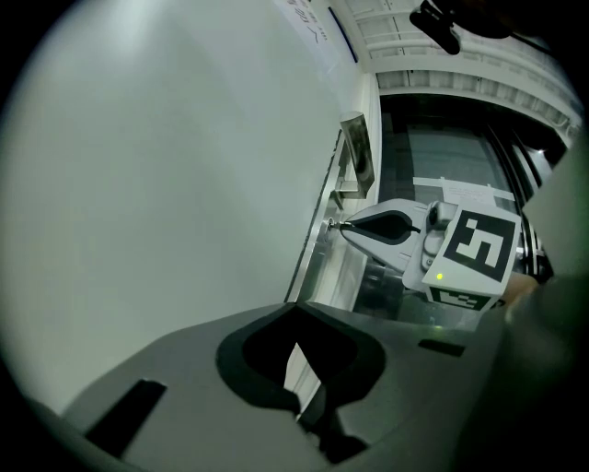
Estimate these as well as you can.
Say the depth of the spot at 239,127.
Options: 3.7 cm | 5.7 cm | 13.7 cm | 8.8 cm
8.8 cm

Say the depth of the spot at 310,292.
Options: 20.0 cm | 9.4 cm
20.0 cm

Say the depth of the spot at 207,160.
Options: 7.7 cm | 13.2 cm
7.7 cm

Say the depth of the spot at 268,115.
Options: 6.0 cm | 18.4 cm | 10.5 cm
10.5 cm

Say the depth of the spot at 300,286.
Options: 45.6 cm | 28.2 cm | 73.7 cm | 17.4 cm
17.4 cm

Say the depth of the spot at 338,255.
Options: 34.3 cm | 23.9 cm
23.9 cm

